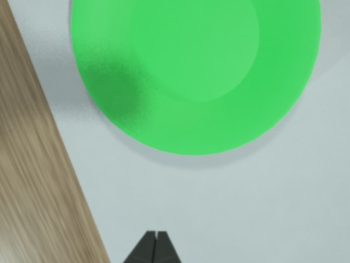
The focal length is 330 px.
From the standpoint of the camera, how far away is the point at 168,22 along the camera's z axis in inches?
8.54

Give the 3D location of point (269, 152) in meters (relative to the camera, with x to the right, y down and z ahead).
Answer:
(0.070, 0.016, 0.243)

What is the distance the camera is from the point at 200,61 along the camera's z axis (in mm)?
223

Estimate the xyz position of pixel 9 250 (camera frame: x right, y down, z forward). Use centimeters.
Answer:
(-15.1, 10.8, 29.9)

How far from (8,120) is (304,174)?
0.231 m

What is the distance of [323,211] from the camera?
0.834 ft

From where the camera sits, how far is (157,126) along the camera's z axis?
231mm

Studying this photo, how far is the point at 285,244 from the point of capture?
0.267 m

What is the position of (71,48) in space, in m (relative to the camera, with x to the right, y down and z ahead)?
(-0.074, -0.059, 0.234)

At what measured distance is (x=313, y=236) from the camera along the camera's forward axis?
0.262 metres

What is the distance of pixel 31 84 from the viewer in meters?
0.245

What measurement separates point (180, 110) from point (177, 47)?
43 millimetres

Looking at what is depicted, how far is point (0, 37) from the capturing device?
0.774 feet

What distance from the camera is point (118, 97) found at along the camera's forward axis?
0.744 ft

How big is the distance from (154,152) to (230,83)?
0.256ft
